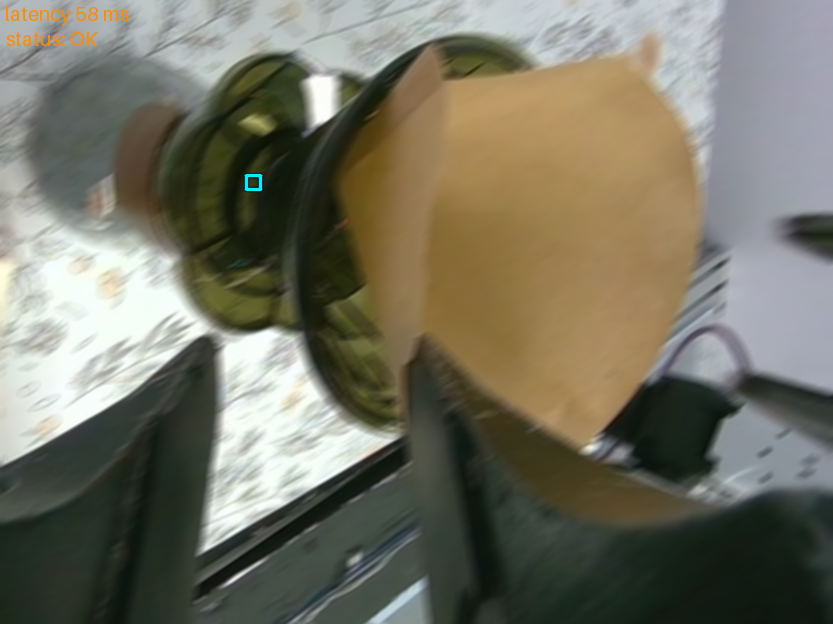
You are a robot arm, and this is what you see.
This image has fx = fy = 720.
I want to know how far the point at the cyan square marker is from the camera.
8.6 inches

